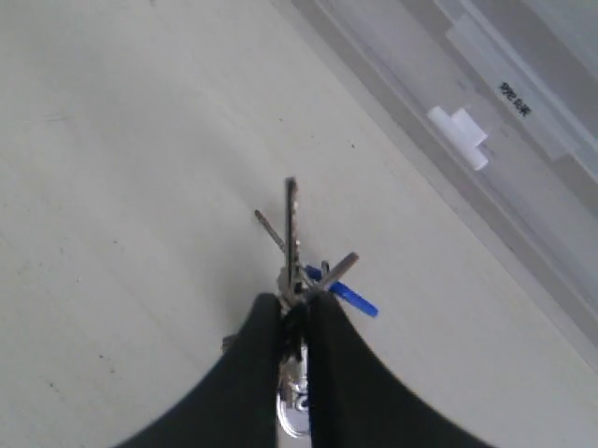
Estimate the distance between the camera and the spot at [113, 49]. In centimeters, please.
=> 20.2 centimetres
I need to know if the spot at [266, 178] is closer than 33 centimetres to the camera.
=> yes
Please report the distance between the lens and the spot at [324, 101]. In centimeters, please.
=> 22.0 centimetres
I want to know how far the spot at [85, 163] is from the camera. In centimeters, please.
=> 18.6 centimetres
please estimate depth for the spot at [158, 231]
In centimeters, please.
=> 18.5 centimetres
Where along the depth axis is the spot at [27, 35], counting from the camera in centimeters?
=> 19.5 centimetres
